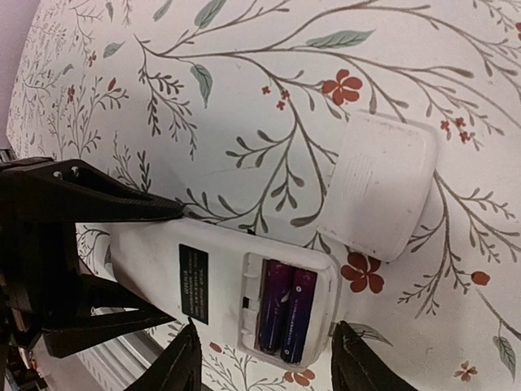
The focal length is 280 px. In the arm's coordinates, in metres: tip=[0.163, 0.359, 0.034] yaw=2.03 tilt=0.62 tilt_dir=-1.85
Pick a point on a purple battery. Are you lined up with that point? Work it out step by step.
Purple battery: at (304, 280)
Where the gripper would land, going straight down: (279, 322)
Error right in the image ≈ 0.011 m
Error up in the image ≈ 0.019 m
Image right, in the arm's axes = (cos(yaw), sin(yaw)) = (cos(2.03), sin(2.03)) = (-0.443, 0.896)
Image up, in the arm's axes = (-sin(yaw), cos(yaw)) = (-0.896, -0.443)
Move = error right × image right + error up × image up = 0.011 × (-0.443, 0.896) + 0.019 × (-0.896, -0.443) = (-0.022, 0.001) m
New position = tip + move = (0.163, 0.359) + (-0.022, 0.001) = (0.141, 0.360) m
Distance to move = √((-0.022)² + 0.001²) = 0.022 m
Lined up (within 0.02 m)? 0.022 ≥ 0.02, so no
